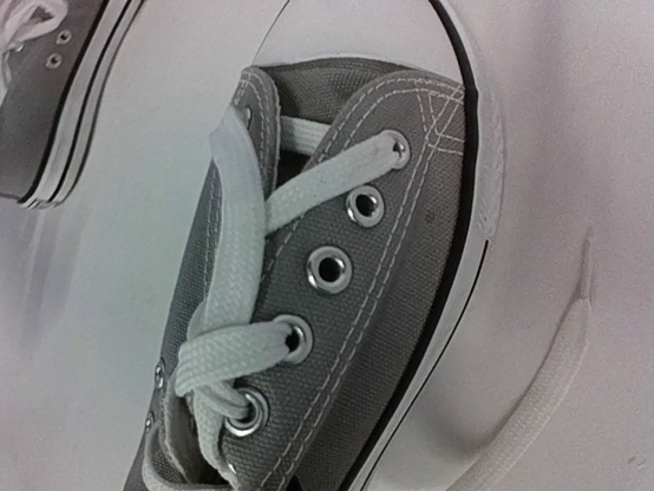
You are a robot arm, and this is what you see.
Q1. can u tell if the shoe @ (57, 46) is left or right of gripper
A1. left

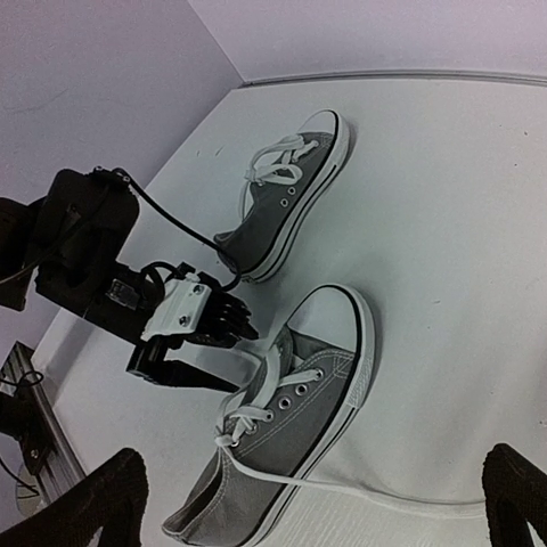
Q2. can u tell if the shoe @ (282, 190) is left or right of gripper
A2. left

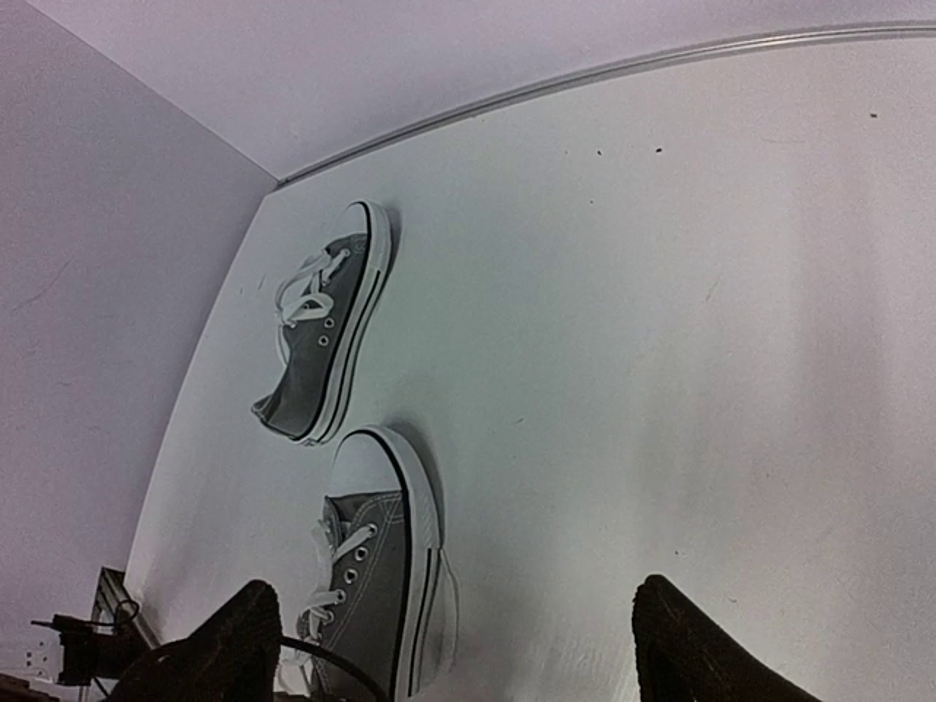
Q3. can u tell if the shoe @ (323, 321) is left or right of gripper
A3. left

